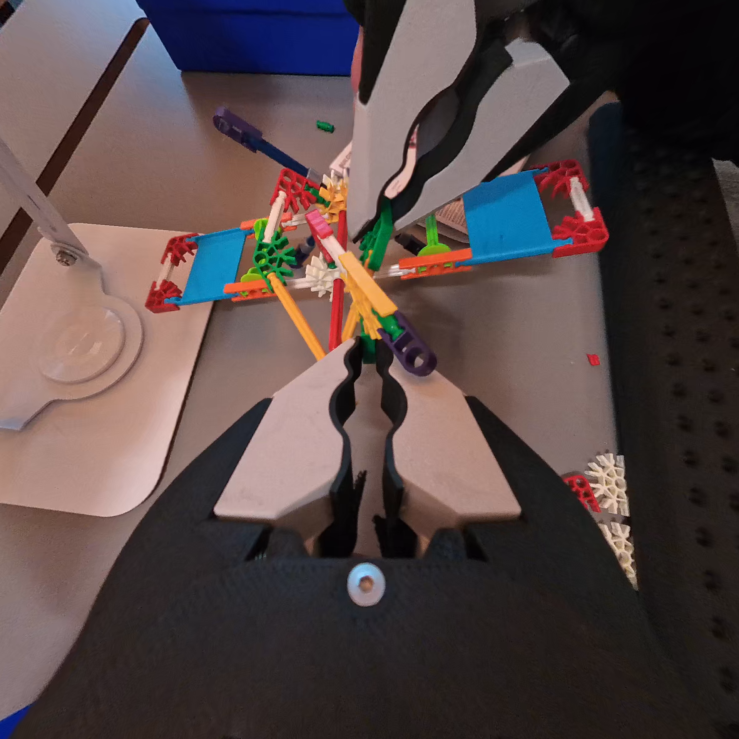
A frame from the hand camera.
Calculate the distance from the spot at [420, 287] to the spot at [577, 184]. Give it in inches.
4.7 inches
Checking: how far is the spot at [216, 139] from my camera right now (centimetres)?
31.1 centimetres
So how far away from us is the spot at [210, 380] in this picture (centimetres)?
23.3 centimetres
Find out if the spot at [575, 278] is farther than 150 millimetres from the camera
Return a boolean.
true
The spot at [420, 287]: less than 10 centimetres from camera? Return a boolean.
false
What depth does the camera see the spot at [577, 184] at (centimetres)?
15.9 centimetres
